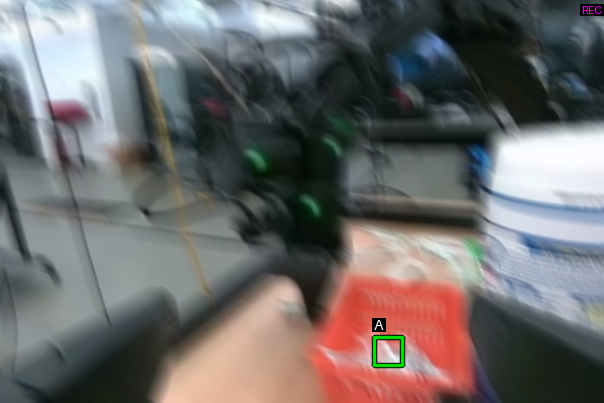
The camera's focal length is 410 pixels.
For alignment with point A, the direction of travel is right.
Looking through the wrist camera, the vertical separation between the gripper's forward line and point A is 6.6 in down.
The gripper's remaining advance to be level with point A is 8.4 in.
